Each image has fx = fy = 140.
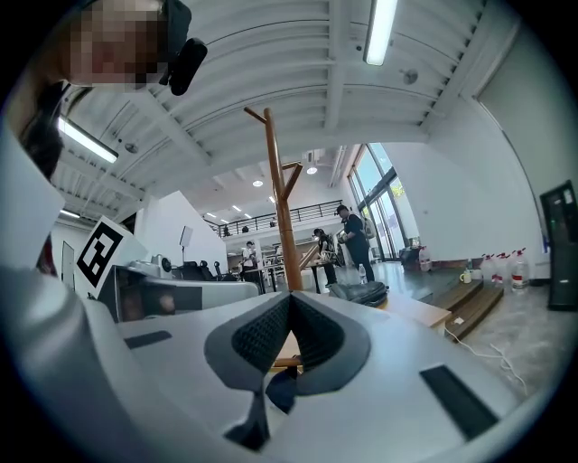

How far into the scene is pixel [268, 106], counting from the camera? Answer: 1.37 metres from the camera.
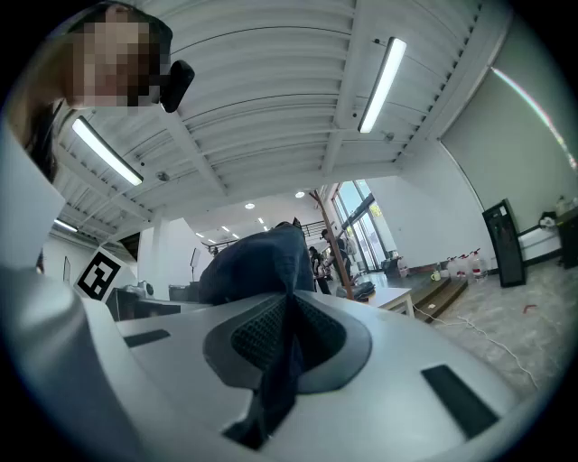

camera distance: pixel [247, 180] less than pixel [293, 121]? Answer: No
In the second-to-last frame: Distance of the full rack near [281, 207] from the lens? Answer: It's 0.33 metres away.
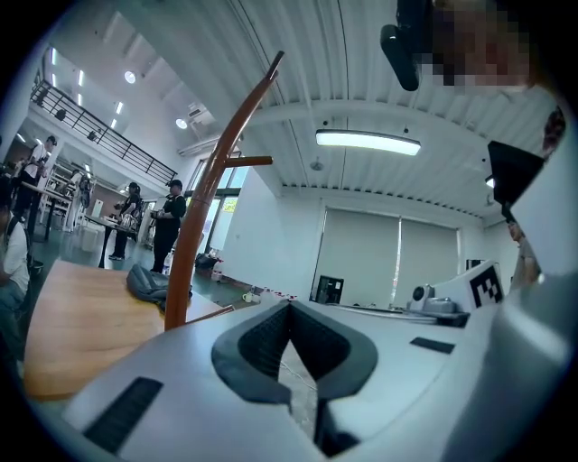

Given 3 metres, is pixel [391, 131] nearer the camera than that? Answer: Yes
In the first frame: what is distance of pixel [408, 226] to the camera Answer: Around 3.20 metres.
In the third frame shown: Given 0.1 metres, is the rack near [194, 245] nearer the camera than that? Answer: No
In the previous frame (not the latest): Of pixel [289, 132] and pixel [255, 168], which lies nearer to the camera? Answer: Going with pixel [289, 132].
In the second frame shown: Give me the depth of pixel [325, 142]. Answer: 1.94 metres.
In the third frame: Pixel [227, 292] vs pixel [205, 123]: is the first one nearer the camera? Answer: Yes
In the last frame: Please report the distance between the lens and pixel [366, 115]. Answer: 1.10 metres or so.
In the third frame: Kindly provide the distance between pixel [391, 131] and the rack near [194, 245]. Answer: About 2.21 metres, straight-line.
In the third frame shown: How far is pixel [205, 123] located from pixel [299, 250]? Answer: 6.42 metres or so.
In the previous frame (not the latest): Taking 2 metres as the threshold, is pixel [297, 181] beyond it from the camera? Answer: Yes
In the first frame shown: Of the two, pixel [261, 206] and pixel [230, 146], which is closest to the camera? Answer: Pixel [230, 146] is nearer.
